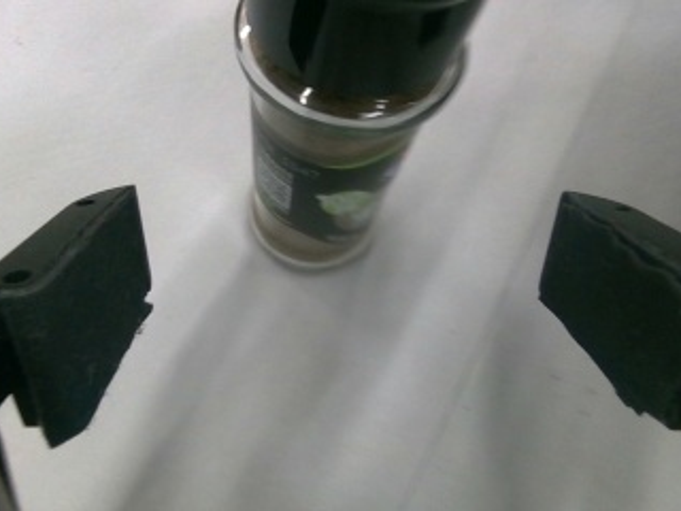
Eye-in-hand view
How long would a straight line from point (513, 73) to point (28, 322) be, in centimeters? 19.1 centimeters.
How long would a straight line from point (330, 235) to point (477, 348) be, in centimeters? 6.1 centimeters.
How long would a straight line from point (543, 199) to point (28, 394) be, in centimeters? 16.3 centimeters.
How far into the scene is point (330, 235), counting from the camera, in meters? 0.123 meters.
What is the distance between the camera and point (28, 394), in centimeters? 6.3 centimeters.
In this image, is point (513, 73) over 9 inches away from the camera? No.
